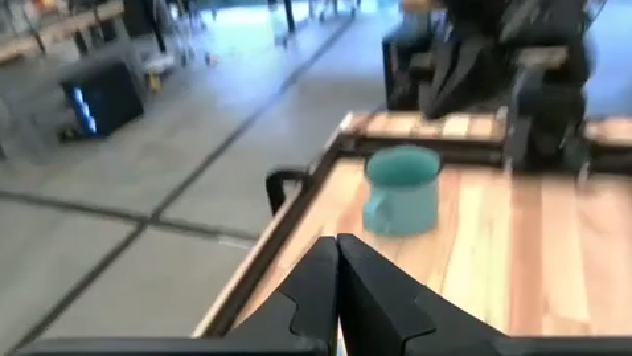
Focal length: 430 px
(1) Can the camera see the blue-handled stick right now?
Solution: No
(2) Find the distance between the point at (x=180, y=11) and the point at (x=395, y=237). (Unit: m)
Solution: 5.34 m
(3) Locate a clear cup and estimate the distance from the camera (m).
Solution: I can't answer that: there isn't a clear cup in the photo.
(4) Estimate the true distance between the point at (x=48, y=107) and the teal mug located at (x=402, y=188). (Unit: m)
Solution: 3.55 m
